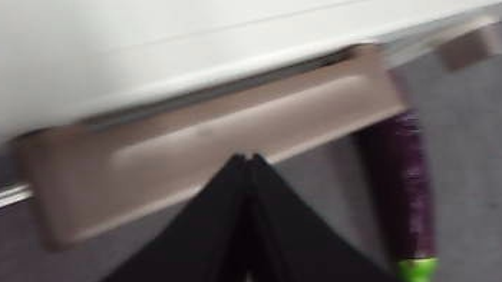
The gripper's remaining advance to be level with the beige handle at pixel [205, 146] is 5.1 centimeters.
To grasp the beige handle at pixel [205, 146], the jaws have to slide left.
